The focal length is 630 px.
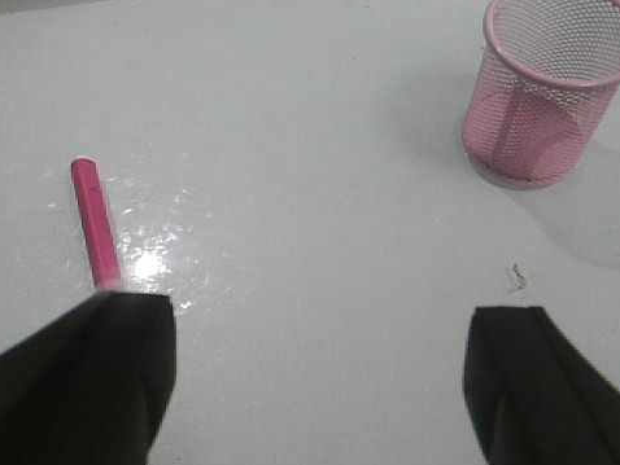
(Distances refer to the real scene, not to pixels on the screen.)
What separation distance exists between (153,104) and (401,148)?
0.180m

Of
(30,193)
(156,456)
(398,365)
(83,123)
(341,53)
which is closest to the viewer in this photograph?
(156,456)

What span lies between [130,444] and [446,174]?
355mm

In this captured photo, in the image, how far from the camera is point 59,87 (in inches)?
18.33

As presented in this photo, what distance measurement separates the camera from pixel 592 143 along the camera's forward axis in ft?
1.410

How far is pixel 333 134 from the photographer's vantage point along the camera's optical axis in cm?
43.9

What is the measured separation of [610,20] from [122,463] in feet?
1.221

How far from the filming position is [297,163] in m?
0.427

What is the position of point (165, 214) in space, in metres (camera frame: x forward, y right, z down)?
(0.409, -0.092, -0.012)

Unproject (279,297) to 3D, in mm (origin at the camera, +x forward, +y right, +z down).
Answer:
(379, -18, 38)

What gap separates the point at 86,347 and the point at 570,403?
0.068 meters

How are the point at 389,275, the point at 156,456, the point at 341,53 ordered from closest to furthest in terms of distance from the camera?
1. the point at 156,456
2. the point at 389,275
3. the point at 341,53

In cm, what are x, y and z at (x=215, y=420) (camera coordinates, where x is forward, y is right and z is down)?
(34.5, -4.9, 9.9)

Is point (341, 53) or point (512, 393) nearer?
point (512, 393)

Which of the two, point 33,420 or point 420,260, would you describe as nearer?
point 33,420

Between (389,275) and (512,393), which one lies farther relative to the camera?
(389,275)

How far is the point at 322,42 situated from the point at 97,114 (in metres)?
0.174

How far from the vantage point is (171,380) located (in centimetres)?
11.6

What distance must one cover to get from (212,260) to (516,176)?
20.2 centimetres

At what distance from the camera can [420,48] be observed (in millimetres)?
478

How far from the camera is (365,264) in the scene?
0.388m

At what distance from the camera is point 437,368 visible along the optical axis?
356 millimetres

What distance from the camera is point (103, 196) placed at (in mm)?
410
